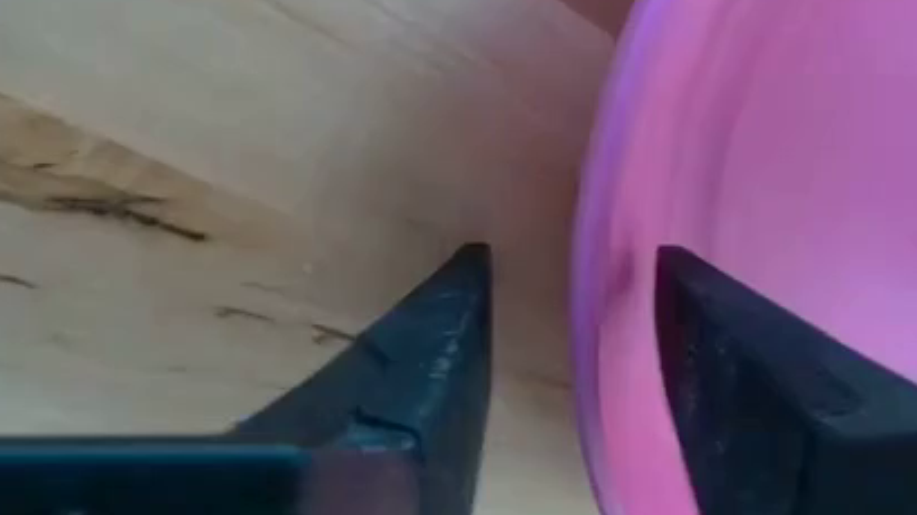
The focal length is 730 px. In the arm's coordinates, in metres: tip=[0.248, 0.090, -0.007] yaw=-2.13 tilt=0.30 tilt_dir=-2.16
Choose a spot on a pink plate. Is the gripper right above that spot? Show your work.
Pink plate: pixel (902, 128)
Spot straight below the gripper: (574, 280)
Error right in the image ≈ 0.060 m
Error up in the image ≈ 0.017 m
Image right, in the arm's axes = (cos(yaw), sin(yaw)) = (cos(-2.13), sin(-2.13)) = (-0.531, -0.848)
Image up, in the arm's axes = (-sin(yaw), cos(yaw)) = (0.848, -0.531)
Move = error right · image right + error up · image up = 0.060 · (-0.531, -0.848) + 0.017 · (0.848, -0.531) = (-0.017, -0.060) m
New position = tip + move = (0.248, 0.090) + (-0.017, -0.060) = (0.231, 0.030) m
Length of the move = √((-0.017)² + (-0.060)²) = 0.062 m
Lined up (within 0.02 m)? 0.062 ≥ 0.02, so no
